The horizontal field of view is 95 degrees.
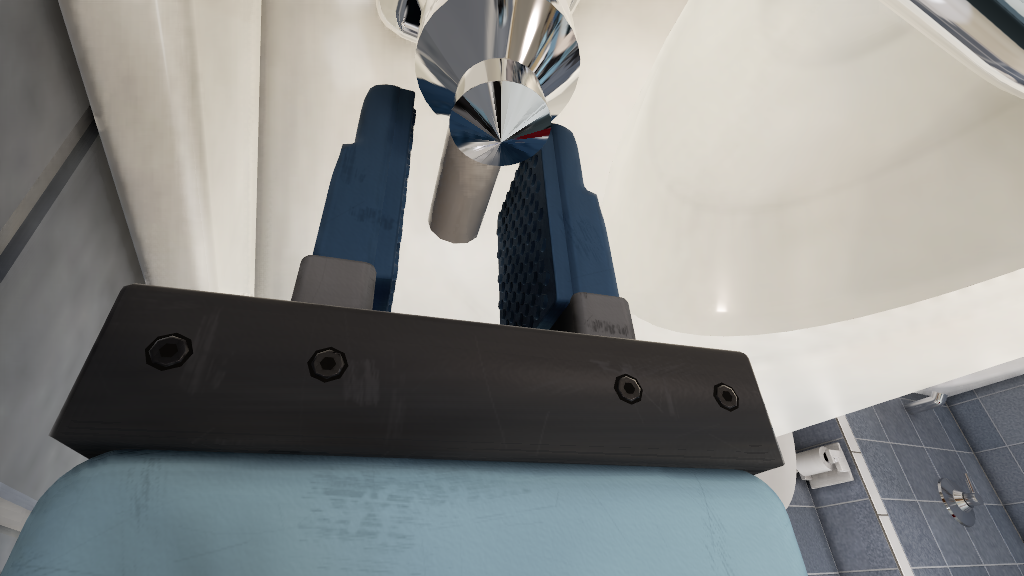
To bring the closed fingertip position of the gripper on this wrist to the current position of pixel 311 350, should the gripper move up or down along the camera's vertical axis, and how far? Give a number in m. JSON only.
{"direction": "down", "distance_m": 0.041}

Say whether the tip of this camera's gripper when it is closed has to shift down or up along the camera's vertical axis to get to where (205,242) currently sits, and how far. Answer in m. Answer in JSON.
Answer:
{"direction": "down", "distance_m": 0.020}

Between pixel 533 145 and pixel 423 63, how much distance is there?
26 millimetres

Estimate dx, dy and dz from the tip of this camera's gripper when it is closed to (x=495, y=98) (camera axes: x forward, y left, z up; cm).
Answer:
(-4.9, -1.1, -0.2)

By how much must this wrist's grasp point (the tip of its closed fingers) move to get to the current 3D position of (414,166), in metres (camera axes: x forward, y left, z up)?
(0.066, 0.026, 0.016)

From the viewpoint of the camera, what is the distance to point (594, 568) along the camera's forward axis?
0.056 metres

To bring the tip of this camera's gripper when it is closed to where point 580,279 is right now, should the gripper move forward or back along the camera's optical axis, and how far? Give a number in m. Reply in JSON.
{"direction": "back", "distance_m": 0.037}

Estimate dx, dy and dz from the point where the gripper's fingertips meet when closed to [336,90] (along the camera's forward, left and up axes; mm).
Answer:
(31, 45, 33)

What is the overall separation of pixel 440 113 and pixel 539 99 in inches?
1.06

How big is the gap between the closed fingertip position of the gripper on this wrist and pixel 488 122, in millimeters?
48

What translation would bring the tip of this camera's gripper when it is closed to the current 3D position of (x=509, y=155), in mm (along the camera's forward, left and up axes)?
(-39, -13, -9)

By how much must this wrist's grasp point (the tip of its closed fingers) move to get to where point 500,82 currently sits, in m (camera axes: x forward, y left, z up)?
(-0.050, -0.011, 0.000)

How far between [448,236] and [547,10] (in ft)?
0.185

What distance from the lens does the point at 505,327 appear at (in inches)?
2.83

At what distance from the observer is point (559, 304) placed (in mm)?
88

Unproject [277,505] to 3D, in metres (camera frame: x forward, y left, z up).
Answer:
(0.050, 0.025, -0.023)

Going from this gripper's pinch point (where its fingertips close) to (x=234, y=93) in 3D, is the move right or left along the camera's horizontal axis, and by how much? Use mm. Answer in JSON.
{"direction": "left", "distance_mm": 58}

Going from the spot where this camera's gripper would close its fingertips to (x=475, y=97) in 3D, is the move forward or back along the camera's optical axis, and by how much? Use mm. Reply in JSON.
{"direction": "back", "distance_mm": 49}

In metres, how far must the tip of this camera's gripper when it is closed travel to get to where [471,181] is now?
0.022

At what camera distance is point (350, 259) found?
0.077 meters
